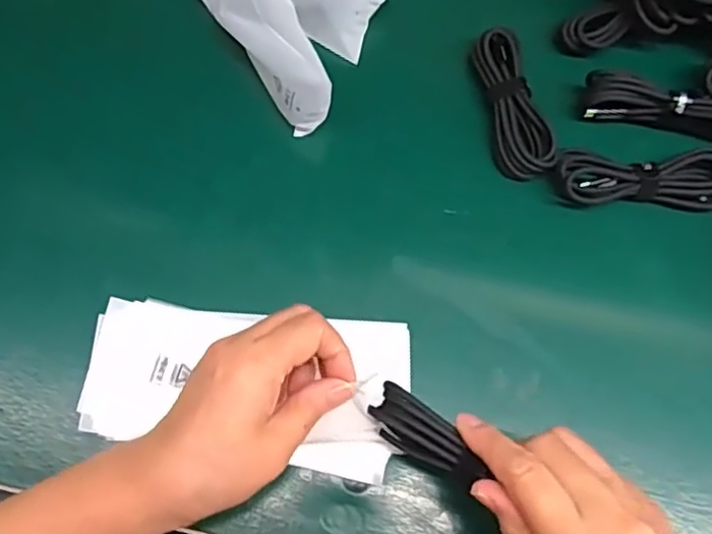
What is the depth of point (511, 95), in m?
0.422
